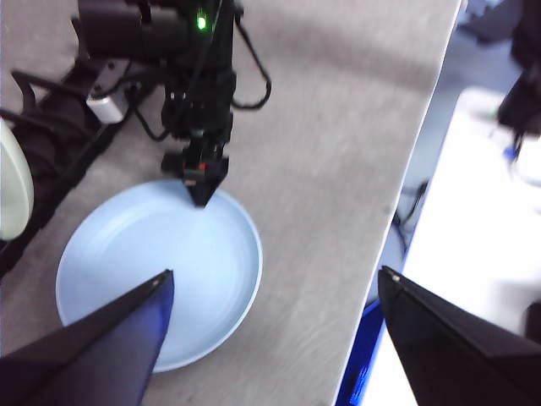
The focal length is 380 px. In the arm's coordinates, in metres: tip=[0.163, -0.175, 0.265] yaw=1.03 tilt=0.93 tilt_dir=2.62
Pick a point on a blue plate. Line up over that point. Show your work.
Blue plate: at (149, 230)
Spot straight below the gripper: (286, 386)
Offset right in the image ~ -0.147 m
Offset up in the image ~ 0.154 m
Image right, in the arm's axes = (cos(yaw), sin(yaw)) = (cos(1.03), sin(1.03)) = (0.515, 0.857)
Image up, in the arm's axes = (-sin(yaw), cos(yaw)) = (-0.857, 0.515)
Move = offset right * image right + offset up * image up = -0.147 * (0.515, 0.857) + 0.154 * (-0.857, 0.515) = (-0.208, -0.047) m
Target = tip + move = (0.163, -0.175) + (-0.208, -0.047) = (-0.045, -0.222) m
Length of the move = sqrt((-0.208)**2 + (-0.047)**2) = 0.213 m
Lined up to begin with (within 0.02 m)? 0.213 >= 0.02, so no
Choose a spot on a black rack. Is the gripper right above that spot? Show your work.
Black rack: at (61, 137)
Spot straight below the gripper: (286, 386)
Offset right in the image ~ -0.244 m
Offset up in the image ~ 0.245 m
Image right, in the arm's axes = (cos(yaw), sin(yaw)) = (cos(1.03), sin(1.03)) = (0.515, 0.857)
Image up, in the arm's axes = (-sin(yaw), cos(yaw)) = (-0.857, 0.515)
Move = offset right * image right + offset up * image up = -0.244 * (0.515, 0.857) + 0.245 * (-0.857, 0.515) = (-0.336, -0.083) m
Target = tip + move = (0.163, -0.175) + (-0.336, -0.083) = (-0.173, -0.258) m
Length of the move = sqrt((-0.336)**2 + (-0.083)**2) = 0.346 m
Lined up (within 0.02 m)? 0.346 >= 0.02, so no
